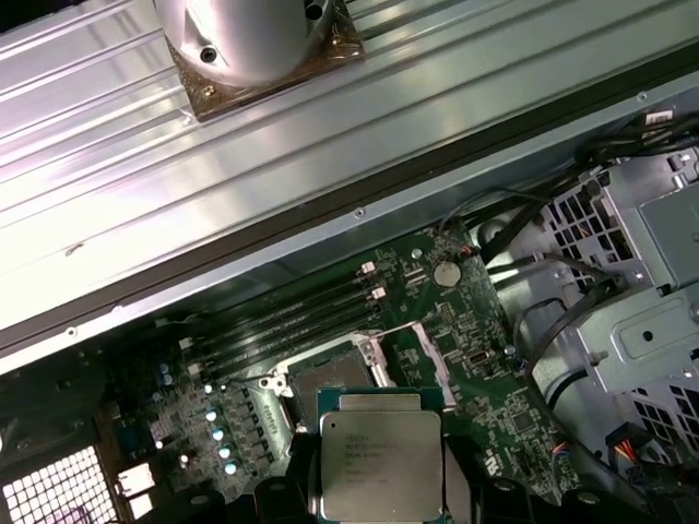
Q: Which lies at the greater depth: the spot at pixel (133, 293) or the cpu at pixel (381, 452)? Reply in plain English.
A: the spot at pixel (133, 293)
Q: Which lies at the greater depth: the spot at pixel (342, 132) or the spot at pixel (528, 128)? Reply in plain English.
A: the spot at pixel (342, 132)
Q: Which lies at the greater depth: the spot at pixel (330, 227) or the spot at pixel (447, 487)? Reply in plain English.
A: the spot at pixel (330, 227)
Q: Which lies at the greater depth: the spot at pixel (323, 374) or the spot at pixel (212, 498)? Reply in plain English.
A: the spot at pixel (323, 374)
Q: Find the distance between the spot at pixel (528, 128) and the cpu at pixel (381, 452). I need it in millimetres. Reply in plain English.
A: I get 150 millimeters.
